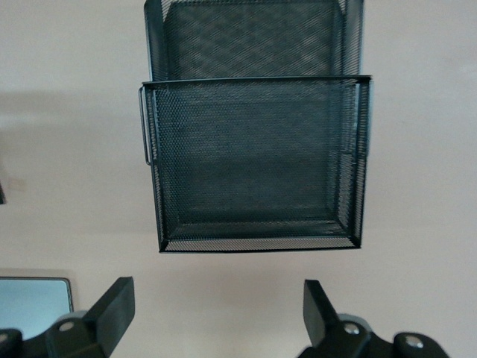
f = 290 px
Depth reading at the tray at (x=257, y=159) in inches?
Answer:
~18.7 in
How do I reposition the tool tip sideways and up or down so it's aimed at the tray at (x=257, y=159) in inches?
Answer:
Right 1.6 in; up 2.2 in
